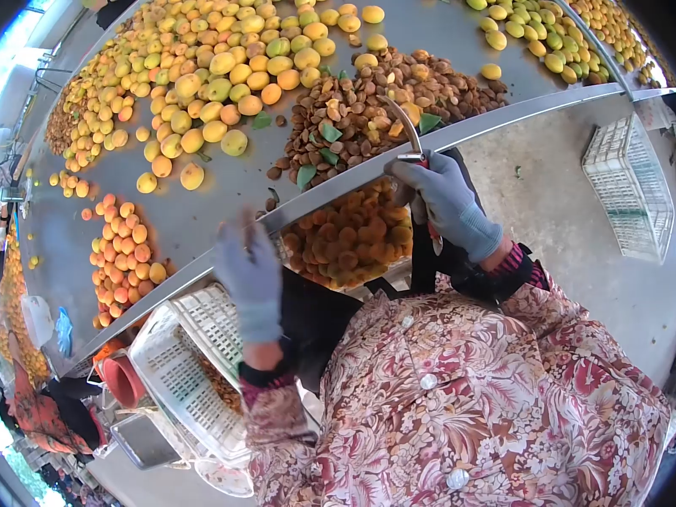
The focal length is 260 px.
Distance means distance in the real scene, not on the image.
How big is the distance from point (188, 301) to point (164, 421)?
49.8 cm

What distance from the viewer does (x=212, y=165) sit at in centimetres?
40.0

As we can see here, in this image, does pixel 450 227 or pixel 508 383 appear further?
pixel 450 227

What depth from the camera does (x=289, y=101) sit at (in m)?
0.39

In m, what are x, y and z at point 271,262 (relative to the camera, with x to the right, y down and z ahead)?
(-0.070, 0.009, 0.269)

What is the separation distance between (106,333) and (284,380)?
54.4 centimetres

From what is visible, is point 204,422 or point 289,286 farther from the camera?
point 204,422

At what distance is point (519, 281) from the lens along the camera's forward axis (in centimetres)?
22.3

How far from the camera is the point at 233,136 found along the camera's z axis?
0.36 metres

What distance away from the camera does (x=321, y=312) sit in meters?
0.45

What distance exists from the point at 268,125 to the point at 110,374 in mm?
1093

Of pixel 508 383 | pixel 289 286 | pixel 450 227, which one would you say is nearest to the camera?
pixel 508 383

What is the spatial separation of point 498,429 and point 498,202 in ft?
2.49

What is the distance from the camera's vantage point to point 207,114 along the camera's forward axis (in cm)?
35.4

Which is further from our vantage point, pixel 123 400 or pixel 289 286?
pixel 123 400

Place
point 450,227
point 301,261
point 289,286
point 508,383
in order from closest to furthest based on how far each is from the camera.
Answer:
point 508,383
point 450,227
point 289,286
point 301,261

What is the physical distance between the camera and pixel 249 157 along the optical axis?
391 mm

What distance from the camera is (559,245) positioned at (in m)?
0.66

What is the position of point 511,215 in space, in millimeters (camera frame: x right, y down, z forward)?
(557, -130, 696)

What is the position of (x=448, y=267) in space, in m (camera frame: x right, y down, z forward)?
(0.148, 0.018, 0.328)

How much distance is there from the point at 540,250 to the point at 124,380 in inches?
63.76

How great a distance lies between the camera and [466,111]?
31.9 centimetres

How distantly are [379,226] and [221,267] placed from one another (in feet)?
1.17
